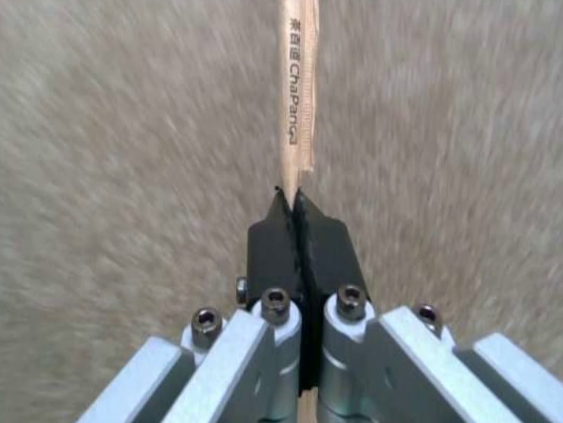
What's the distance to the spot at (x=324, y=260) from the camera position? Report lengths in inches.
Roughly 4.2 inches.
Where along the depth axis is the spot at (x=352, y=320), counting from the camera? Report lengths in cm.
Roughly 9.0 centimetres from the viewpoint.
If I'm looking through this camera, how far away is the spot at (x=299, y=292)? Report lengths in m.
0.099 metres from the camera.
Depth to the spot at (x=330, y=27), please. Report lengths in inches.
Maybe 8.0 inches.
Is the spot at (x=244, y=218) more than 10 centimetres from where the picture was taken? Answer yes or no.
Yes.
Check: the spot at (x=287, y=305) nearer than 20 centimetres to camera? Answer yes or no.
Yes.
